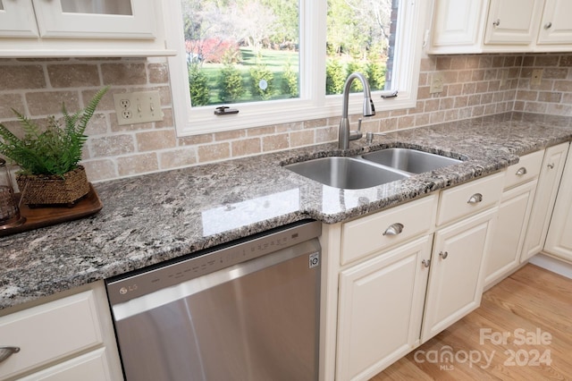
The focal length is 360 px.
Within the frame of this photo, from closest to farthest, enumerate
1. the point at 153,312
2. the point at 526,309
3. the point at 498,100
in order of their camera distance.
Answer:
the point at 153,312 < the point at 526,309 < the point at 498,100

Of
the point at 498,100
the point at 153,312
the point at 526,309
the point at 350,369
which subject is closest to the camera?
the point at 153,312

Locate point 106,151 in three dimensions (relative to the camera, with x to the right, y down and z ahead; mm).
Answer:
(-665, -144, 1328)

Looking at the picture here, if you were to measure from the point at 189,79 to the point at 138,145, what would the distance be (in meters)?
0.35

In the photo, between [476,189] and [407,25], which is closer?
[476,189]

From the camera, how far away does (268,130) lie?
1.70m

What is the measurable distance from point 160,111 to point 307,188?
2.15 feet

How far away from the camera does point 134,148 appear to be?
1385 mm

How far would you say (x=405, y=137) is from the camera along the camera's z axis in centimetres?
202

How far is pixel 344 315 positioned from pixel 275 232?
17.6 inches

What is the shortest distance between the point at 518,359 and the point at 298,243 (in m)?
1.38

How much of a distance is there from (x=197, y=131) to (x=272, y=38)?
584 millimetres

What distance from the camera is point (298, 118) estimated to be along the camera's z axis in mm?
1769

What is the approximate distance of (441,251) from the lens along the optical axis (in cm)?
150

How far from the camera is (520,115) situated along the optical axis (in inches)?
104

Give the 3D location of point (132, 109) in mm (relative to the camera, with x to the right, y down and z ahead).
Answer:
(-576, -304, 1345)

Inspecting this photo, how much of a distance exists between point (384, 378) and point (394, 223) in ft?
2.67

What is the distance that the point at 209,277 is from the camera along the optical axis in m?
0.97

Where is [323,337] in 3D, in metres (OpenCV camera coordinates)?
(0.14, 0.53, 1.29)

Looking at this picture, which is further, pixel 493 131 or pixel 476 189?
pixel 493 131

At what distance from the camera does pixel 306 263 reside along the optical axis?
3.78 ft

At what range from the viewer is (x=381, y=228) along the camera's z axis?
1.24 meters

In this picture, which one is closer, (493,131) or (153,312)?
(153,312)
